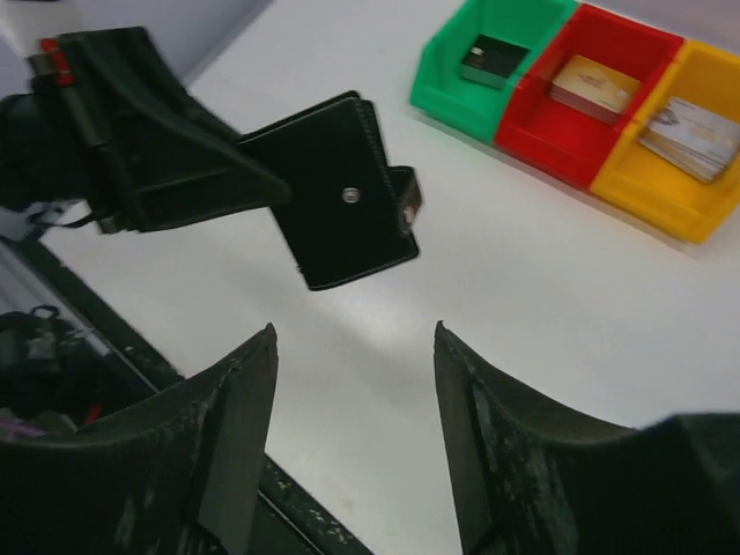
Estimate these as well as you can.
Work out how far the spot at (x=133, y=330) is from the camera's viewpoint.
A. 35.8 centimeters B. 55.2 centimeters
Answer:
B
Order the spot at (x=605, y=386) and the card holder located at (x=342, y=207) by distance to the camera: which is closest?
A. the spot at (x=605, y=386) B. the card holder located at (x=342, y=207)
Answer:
B
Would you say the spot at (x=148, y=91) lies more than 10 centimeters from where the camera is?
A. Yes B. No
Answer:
A
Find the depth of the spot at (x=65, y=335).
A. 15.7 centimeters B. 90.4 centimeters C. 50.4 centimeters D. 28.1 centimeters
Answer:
C
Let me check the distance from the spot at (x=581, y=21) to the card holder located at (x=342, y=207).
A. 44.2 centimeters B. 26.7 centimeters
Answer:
A
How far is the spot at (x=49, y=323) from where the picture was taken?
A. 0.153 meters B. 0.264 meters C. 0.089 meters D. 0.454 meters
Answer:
D
